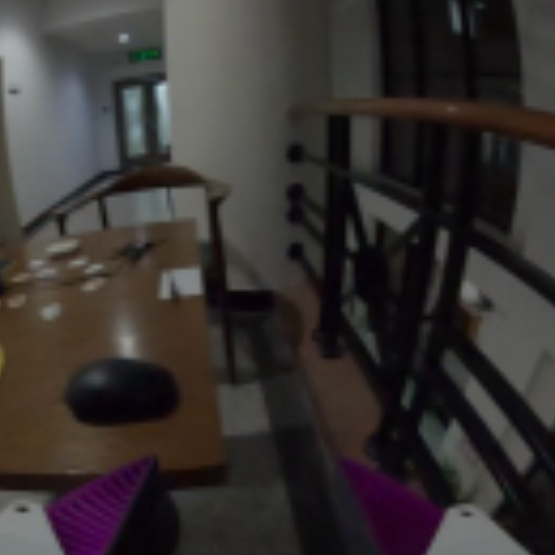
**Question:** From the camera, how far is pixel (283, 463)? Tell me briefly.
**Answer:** The depth is 1132mm.

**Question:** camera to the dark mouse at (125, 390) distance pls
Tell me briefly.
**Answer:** Depth: 303mm.

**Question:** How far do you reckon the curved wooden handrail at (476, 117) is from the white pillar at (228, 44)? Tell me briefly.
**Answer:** approx 1378mm

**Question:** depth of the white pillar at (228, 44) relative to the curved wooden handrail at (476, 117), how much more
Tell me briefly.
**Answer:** It's 1001mm deeper.

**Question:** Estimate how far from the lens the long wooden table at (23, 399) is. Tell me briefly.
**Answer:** Estimated at 311mm.

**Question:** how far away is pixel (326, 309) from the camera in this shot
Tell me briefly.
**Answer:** I'd say 1380mm.

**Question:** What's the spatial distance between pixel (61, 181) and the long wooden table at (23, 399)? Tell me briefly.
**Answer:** Roughly 5313mm in a straight line.

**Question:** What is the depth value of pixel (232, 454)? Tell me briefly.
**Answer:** 1157mm from the camera.

